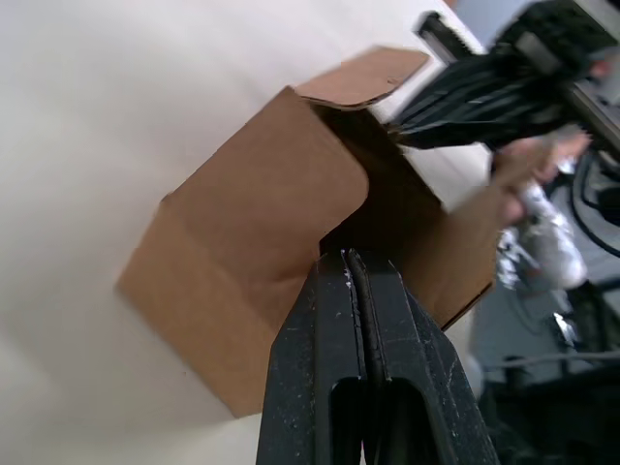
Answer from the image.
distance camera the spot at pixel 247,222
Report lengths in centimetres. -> It's roughly 9.4 cm from the lens.
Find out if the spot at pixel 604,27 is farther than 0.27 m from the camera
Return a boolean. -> false
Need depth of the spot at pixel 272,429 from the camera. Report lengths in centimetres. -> 5.4 cm, roughly.
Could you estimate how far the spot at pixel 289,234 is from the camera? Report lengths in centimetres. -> That's 9.3 cm.
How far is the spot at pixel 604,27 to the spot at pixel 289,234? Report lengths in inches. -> Roughly 6.1 in.
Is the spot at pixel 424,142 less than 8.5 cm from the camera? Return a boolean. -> false
